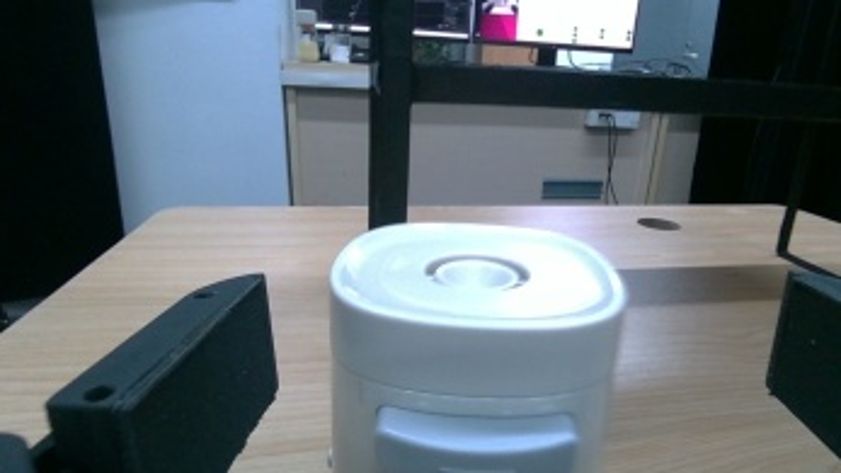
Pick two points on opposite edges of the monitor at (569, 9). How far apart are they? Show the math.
Real size: about 60.3 cm
Edge pixels: (476, 9), (636, 9)
Apparent size = 636 - 476 = 160 px
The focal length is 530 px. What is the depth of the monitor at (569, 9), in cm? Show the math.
Distance from the camera = focal length * real size / apparent size = 530 * 60.3 / 160 = 199.7 cm
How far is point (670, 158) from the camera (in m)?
1.84
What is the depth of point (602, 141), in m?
1.79
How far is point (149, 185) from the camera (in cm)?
150.5
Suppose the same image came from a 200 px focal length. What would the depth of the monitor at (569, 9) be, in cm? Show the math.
Distance from the camera = focal length * real size / apparent size = 200 * 60.3 / 160 = 75.4 cm
